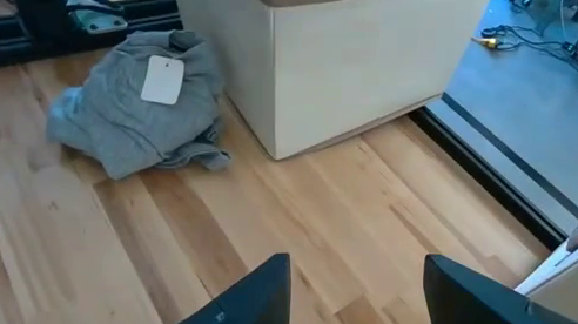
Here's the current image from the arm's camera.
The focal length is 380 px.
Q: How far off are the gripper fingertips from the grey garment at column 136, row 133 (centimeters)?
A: roughly 34.2 centimeters
